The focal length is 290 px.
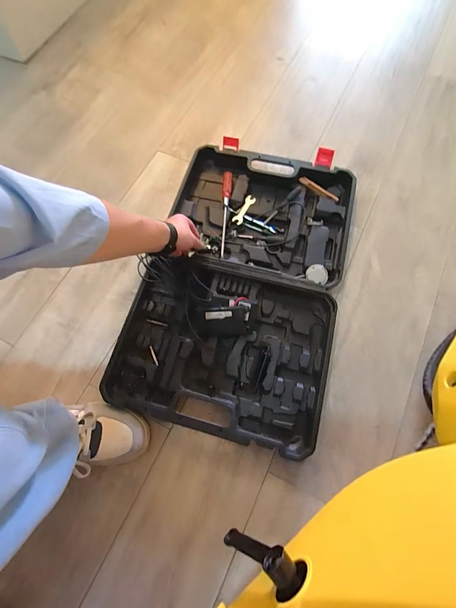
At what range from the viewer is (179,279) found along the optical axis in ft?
2.06

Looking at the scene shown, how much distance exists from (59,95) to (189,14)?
52.2cm

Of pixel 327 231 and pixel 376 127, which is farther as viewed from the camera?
pixel 376 127

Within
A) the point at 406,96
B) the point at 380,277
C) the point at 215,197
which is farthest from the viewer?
the point at 406,96

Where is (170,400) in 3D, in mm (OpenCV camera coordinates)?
(-112, 189, 561)

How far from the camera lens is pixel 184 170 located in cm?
78.5

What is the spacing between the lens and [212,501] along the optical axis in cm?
51.5

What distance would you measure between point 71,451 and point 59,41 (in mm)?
1232

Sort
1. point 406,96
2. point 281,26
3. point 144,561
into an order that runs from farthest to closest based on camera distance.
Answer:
point 281,26
point 406,96
point 144,561

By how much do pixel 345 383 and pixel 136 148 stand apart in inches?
32.48

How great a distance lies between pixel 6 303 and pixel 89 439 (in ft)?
1.34

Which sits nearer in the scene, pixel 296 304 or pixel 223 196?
pixel 296 304

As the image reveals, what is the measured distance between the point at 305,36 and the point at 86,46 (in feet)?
2.29

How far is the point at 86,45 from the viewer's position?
917mm

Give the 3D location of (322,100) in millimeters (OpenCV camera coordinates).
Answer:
(279, -604, 850)

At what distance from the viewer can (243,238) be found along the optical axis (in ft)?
2.27

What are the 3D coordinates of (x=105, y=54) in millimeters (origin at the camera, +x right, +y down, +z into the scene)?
(-390, -792, 911)

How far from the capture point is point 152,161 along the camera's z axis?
80.3 centimetres

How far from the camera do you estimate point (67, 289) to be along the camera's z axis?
2.185 feet

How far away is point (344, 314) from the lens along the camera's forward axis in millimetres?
632

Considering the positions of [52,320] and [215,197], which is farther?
[215,197]

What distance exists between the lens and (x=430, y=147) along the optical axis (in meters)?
0.77

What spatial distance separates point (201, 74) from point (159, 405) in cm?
98.3
